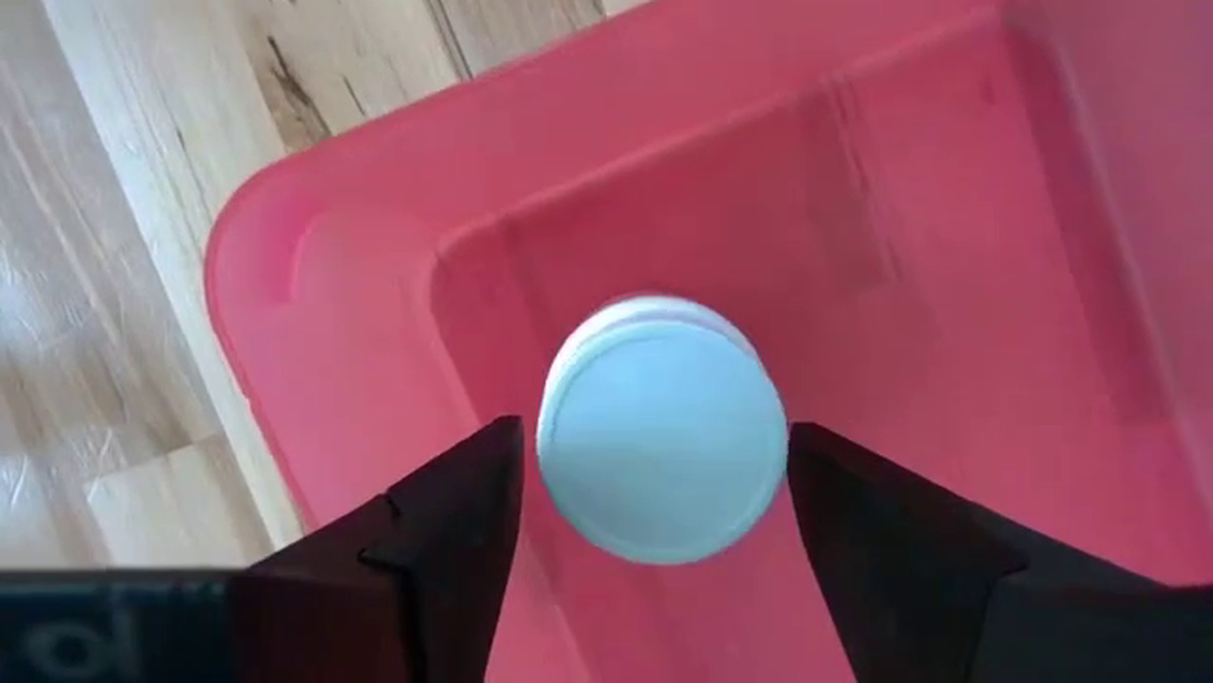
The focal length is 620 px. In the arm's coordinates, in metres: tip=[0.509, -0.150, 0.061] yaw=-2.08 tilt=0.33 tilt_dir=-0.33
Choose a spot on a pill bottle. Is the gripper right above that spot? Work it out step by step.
Pill bottle: pixel (662, 456)
Where the gripper would land: (667, 454)
Error right in the image ≈ -0.001 m
Error up in the image ≈ 0.005 m
Image right, in the arm's axes = (cos(yaw), sin(yaw)) = (cos(-2.08), sin(-2.08)) = (-0.487, -0.873)
Image up, in the arm's axes = (-sin(yaw), cos(yaw)) = (0.873, -0.487)
Move = error right × image right + error up × image up = -0.001 × (-0.487, -0.873) + 0.005 × (0.873, -0.487) = (0.005, -0.002) m
Goal = tip + move = (0.509, -0.150) + (0.005, -0.002) = (0.514, -0.152) m
Distance to move = √(0.005² + (-0.002)²) = 0.005 m
Lined up (within 0.02 m)? 0.005 < 0.02, so yes
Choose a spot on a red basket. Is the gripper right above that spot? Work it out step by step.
Red basket: pixel (342, 361)
Where the gripper would land: (667, 454)
Error right in the image ≈ -0.065 m
Error up in the image ≈ 0.016 m
Image right, in the arm's axes = (cos(yaw), sin(yaw)) = (cos(-2.08), sin(-2.08)) = (-0.487, -0.873)
Image up, in the arm's axes = (-sin(yaw), cos(yaw)) = (0.873, -0.487)
Move = error right × image right + error up × image up = -0.065 × (-0.487, -0.873) + 0.016 × (0.873, -0.487) = (0.046, 0.049) m
Goal = tip + move = (0.509, -0.150) + (0.046, 0.049) = (0.555, -0.101) m
Distance to move = √(0.046² + 0.049²) = 0.067 m
Lined up (within 0.02 m)? 0.067 ≥ 0.02, so no
